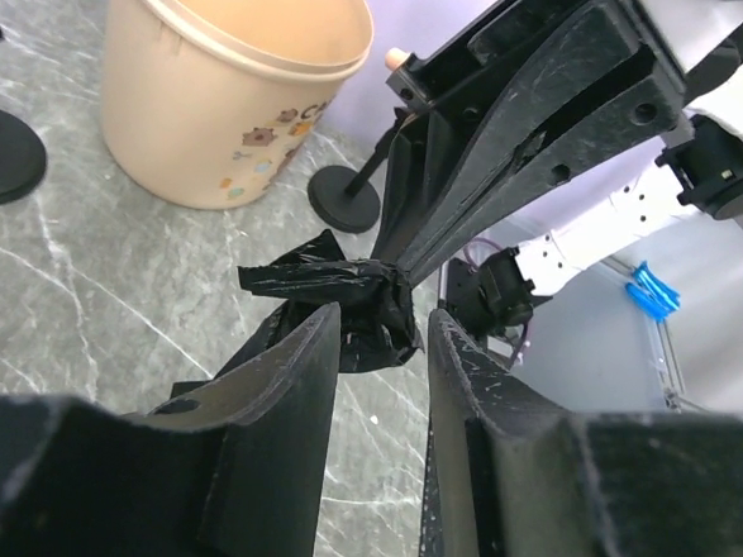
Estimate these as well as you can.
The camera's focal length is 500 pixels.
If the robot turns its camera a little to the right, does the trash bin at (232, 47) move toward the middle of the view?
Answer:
no
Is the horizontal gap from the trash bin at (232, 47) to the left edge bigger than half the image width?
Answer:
no
